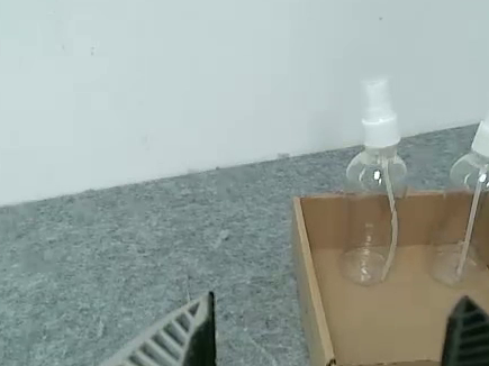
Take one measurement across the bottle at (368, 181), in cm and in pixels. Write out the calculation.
Actual span ≈ 3.9 cm
Opposite edges: (347, 180), (405, 184)
Span in the image = √((405 - 347)² + (184 - 180)²) = 58 px
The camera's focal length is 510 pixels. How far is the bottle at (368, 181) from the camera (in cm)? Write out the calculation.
Depth = focal length × actual span / span in the image = 510 × 3.9 / 58 = 34.3 cm
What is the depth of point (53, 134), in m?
0.452
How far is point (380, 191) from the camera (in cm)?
33.6
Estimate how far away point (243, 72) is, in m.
0.479
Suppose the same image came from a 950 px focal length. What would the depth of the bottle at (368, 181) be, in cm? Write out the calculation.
Depth = focal length × actual span / span in the image = 950 × 3.9 / 58 = 63.9 cm
